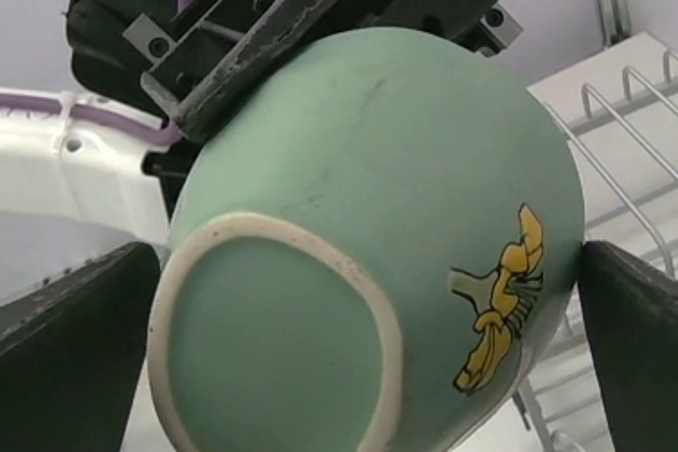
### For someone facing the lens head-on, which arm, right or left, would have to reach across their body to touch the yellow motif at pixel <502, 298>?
right

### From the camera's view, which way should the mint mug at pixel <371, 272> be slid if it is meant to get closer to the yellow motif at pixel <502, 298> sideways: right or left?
right

